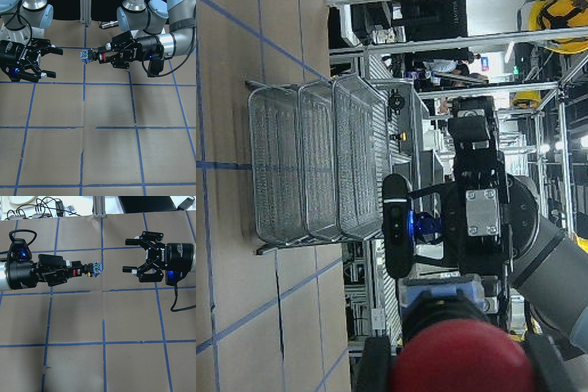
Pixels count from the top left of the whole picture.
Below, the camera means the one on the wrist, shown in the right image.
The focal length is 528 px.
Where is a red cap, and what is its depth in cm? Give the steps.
Pixel: (459, 386)
Opposite edges: (391, 383), (533, 383)
Size in pixels = 533 − 391 = 142 px
Physical size ≈ 3.4 cm
Distance = focal length × physical size ÷ size in pixels = 528 × 3.4 ÷ 142 = 12.6 cm
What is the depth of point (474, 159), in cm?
33.1
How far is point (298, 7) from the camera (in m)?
1.20
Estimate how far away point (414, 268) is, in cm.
38.5
